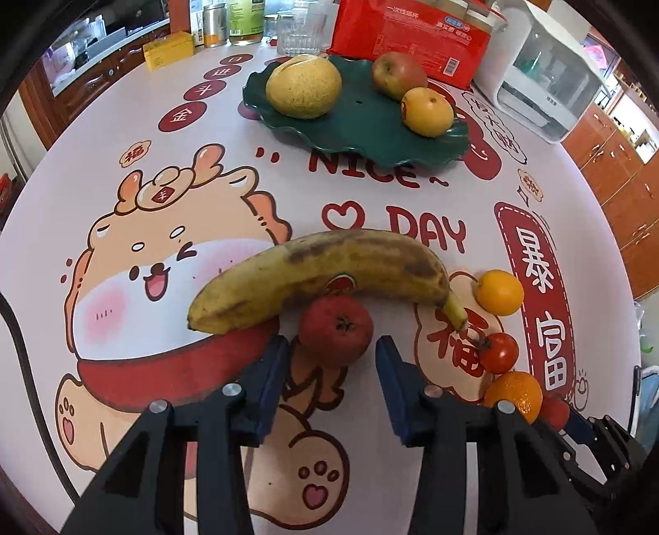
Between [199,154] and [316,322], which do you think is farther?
[199,154]

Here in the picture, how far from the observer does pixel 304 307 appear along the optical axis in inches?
5.40

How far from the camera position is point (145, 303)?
12.4 centimetres

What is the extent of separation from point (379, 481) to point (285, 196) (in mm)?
189

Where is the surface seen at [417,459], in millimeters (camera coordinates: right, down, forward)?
(51, 104, 111)

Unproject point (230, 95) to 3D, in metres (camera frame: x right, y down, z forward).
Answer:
(-0.113, -0.213, 0.220)

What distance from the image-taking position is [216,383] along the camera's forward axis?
0.377 ft

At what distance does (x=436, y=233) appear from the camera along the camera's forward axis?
174 millimetres

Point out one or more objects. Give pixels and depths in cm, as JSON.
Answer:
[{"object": "banana", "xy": [318, 279], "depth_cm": 11.4}]

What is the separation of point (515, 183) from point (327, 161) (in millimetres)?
238

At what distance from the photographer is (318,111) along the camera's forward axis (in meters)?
0.183

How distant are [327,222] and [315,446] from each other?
0.134 metres

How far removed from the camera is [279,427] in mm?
111

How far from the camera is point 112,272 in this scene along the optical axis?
12.6 centimetres

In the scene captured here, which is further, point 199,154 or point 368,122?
point 368,122

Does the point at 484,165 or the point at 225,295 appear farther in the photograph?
the point at 484,165

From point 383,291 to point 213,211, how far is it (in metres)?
0.120

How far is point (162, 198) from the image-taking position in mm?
153
